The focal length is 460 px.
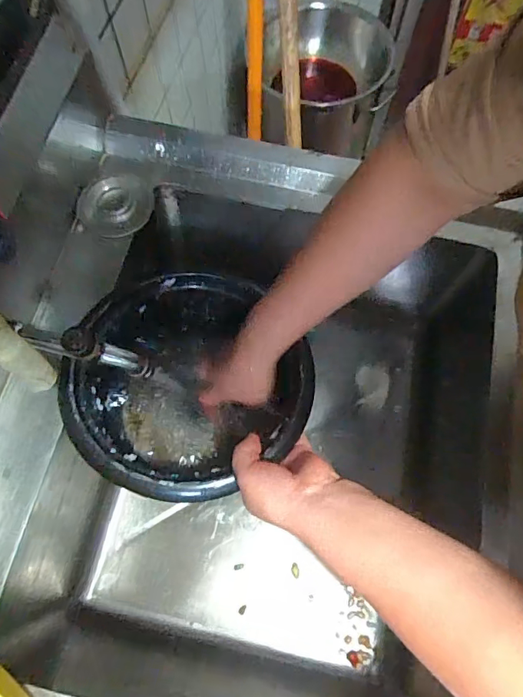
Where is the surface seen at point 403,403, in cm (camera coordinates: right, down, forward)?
(21.0, 8.2, 68.3)

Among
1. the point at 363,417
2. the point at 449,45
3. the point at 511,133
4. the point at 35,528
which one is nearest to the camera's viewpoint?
the point at 511,133

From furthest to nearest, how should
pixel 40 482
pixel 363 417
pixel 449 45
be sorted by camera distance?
pixel 449 45 > pixel 363 417 > pixel 40 482

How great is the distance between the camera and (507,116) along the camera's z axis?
10.14 inches

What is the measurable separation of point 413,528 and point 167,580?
40.5cm

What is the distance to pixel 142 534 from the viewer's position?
2.048 ft

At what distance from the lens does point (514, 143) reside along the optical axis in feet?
0.869

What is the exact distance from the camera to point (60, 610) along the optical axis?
55.1cm

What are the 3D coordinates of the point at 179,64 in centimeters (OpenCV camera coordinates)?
(-15.8, -54.5, 88.4)

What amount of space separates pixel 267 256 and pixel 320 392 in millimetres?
230

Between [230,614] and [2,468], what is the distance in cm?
34.0

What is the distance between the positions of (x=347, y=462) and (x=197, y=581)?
253 millimetres

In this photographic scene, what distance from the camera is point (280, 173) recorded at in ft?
1.758

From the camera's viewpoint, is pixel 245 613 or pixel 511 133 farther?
pixel 245 613

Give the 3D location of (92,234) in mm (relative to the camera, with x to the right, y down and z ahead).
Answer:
(-187, -127, 510)

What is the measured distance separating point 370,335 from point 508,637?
0.500 meters

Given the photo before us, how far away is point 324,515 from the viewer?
345mm

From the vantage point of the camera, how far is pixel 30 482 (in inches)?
17.25

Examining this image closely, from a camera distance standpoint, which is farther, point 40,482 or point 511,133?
point 40,482

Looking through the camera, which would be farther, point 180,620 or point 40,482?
point 180,620

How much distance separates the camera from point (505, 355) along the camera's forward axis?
0.533 meters

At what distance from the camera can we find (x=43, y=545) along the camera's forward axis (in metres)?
0.578

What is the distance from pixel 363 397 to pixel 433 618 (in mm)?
426
